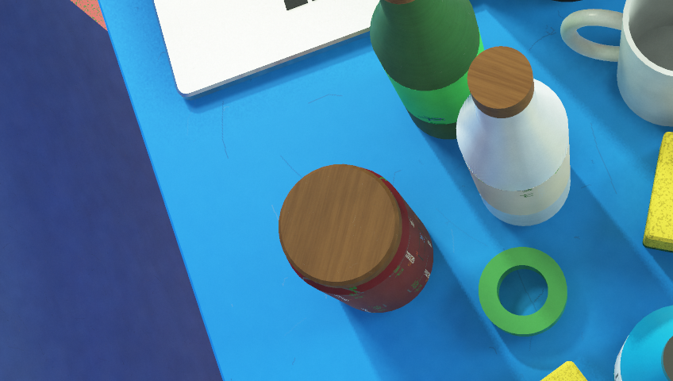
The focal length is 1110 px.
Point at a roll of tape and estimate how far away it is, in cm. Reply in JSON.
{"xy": [511, 264], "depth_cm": 70.5}
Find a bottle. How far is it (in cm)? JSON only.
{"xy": [514, 139], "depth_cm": 56.0}
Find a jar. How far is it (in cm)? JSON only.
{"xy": [355, 238], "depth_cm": 61.1}
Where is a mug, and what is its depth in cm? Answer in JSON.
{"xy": [632, 67], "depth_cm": 65.2}
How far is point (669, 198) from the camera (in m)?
0.673
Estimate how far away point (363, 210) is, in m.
0.613
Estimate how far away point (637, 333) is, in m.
0.559
